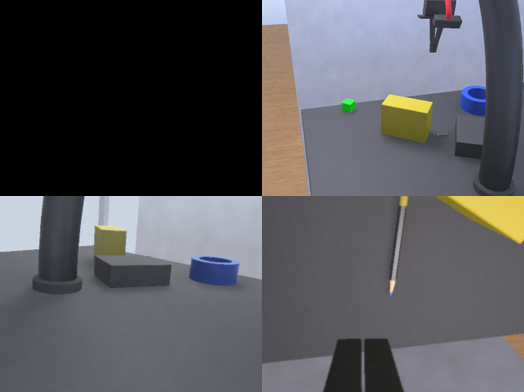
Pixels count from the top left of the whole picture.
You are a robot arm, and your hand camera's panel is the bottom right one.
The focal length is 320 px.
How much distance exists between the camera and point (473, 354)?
0.790 metres

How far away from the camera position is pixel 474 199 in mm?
210

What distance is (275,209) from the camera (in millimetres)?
280

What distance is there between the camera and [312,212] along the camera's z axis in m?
0.287

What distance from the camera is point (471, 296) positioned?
349mm

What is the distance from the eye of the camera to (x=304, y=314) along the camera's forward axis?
0.327m

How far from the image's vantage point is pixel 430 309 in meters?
0.348

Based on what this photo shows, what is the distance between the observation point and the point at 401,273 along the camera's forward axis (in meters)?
0.326
